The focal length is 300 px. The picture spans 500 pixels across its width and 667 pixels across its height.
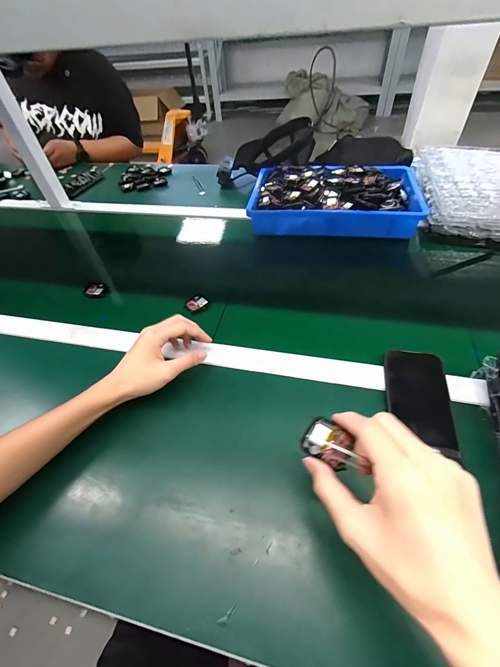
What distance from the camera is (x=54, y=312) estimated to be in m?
1.013

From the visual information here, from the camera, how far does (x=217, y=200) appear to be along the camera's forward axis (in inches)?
36.07

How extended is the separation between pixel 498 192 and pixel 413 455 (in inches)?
26.60

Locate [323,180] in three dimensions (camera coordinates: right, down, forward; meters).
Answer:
(0.169, -0.349, 0.692)

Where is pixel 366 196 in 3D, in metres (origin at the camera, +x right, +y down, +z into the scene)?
(0.247, -0.290, 0.641)

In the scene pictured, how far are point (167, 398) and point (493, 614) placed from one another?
40.1cm

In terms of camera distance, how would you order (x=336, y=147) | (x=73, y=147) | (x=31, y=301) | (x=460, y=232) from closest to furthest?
(x=460, y=232) → (x=336, y=147) → (x=31, y=301) → (x=73, y=147)

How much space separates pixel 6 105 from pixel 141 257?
0.789 m

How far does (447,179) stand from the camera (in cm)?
66.7

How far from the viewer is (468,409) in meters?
0.404

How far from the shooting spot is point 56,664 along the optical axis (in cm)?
80.0

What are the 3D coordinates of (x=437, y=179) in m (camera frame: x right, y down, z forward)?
(0.420, -0.345, 0.678)

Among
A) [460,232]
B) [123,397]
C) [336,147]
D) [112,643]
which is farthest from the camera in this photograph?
[336,147]

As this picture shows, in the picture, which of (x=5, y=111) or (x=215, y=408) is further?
(x=5, y=111)

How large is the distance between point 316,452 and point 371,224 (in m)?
0.527

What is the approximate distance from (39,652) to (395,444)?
3.887 feet

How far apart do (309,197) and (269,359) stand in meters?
0.406

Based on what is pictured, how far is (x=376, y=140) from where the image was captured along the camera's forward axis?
0.780m

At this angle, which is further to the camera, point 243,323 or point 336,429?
point 243,323

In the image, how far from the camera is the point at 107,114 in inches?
44.04

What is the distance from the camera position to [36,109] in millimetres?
1036

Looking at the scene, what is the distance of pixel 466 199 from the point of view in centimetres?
62.0

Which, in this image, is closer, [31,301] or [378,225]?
[378,225]
